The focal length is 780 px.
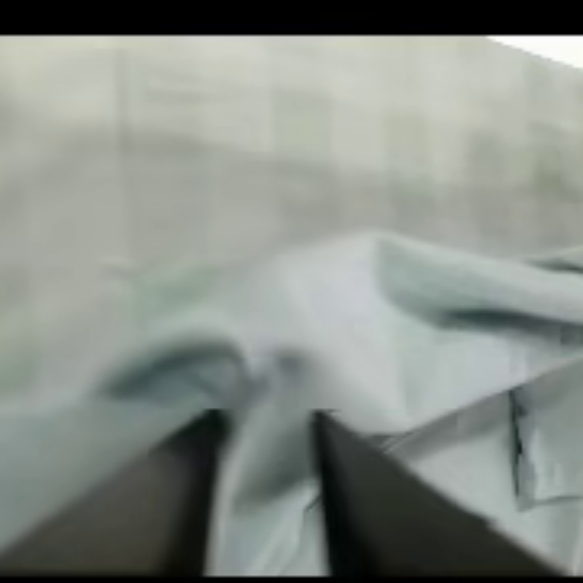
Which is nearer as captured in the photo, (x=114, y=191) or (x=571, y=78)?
(x=114, y=191)

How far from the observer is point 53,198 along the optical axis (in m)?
0.25

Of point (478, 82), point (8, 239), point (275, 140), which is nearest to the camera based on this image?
point (8, 239)

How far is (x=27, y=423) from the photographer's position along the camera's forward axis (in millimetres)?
232

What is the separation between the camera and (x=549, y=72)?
51.4 cm

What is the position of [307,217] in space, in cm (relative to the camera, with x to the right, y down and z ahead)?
(0.7, -3.2, 33.3)

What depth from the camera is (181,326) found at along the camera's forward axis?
0.28m

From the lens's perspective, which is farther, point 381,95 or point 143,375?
point 381,95

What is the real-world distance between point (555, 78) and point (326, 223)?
0.27 meters

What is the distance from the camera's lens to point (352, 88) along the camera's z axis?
366 millimetres

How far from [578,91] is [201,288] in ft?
1.22

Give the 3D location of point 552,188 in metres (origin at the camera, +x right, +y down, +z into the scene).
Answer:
(0.167, -0.066, 0.501)

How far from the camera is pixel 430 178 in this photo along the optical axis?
0.40 meters

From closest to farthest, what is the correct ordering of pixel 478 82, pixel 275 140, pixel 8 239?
pixel 8 239 → pixel 275 140 → pixel 478 82

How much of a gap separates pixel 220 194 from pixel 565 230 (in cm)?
29.2

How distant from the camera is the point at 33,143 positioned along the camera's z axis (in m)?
0.25

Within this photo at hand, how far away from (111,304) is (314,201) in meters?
0.11

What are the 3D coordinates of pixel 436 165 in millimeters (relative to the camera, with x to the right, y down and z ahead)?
(76, -66, 408)

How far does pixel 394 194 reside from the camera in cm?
37.9

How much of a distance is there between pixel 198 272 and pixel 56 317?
0.199ft

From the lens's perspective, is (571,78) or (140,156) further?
(571,78)

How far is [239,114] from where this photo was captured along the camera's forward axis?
12.30 inches
